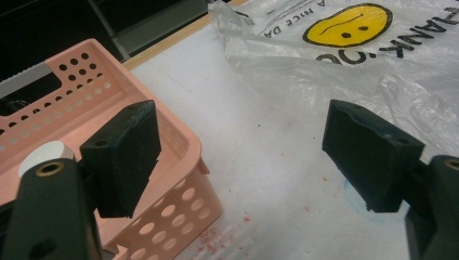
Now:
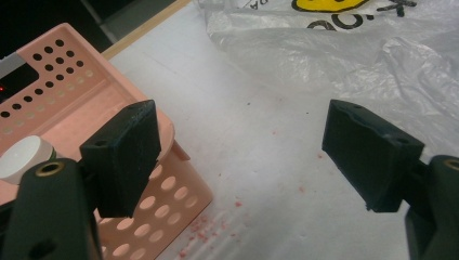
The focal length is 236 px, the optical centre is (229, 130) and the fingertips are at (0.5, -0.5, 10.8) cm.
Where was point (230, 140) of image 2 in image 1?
[240, 158]
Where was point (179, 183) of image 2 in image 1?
[197, 195]
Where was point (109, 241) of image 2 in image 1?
[130, 244]
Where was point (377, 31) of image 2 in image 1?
[378, 68]
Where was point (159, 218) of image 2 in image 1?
[175, 226]
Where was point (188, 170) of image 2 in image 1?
[206, 183]
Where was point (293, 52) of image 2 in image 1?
[303, 80]
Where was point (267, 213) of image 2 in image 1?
[274, 230]
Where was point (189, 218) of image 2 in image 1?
[200, 229]
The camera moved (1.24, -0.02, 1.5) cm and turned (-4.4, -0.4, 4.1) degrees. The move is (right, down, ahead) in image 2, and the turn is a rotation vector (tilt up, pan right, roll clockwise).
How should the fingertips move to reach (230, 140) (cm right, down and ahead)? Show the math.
In image 1: (240, 158)
Lens distortion: small
Without the rotation = (240, 158) rotated by (4.4, 0.4, -4.1) degrees = (243, 139)
Disparity in x = 243 - 230 = 13 px
Pixels from centre = 243 - 229 = 14 px
Depth = (focal length · move right - pixels from centre · move ahead) / disparity = (236 · 1.24 - 14 · 1.5) / 13 = (292.64 - 21) / 13 = 271.64 / 13 = 20.9 cm
Right of the camera = (x - centre x) · depth / focal length = (230 - 229) · 20.9 / 236 = 0.1 cm
Down from the camera = (y - centre y) · depth / focal length = (140 - 130) · 20.9 / 236 = 0.9 cm
Offset = (right, down, depth) - fingertips = (0.1, 0.9, 20.9) - (0.5, -0.5, 10.8) = (-0.4, 1.4, 10.1) cm
Between the fingers? no
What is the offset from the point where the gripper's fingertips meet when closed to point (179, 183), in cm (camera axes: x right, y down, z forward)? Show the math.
In image 1: (197, 195)
Lens distortion: small
Without the rotation = (197, 195) rotated by (4.4, 0.4, -4.1) degrees = (203, 178)
Disparity in x = 203 - 179 = 24 px
Pixels from centre = 203 - 229 = -26 px
Depth = (focal length · move right - pixels from centre · move ahead) / disparity = (236 · 1.24 - (-26) · 1.5) / 24 = (292.64 - (-39)) / 24 = 331.64 / 24 = 13.8 cm
Right of the camera = (x - centre x) · depth / focal length = (179 - 229) · 13.8 / 236 = -2.9 cm
Down from the camera = (y - centre y) · depth / focal length = (183 - 130) · 13.8 / 236 = 3.1 cm
Offset = (right, down, depth) - fingertips = (-2.9, 3.1, 13.8) - (0.5, -0.5, 10.8) = (-3.4, 3.6, 3.0) cm
Between the fingers? no
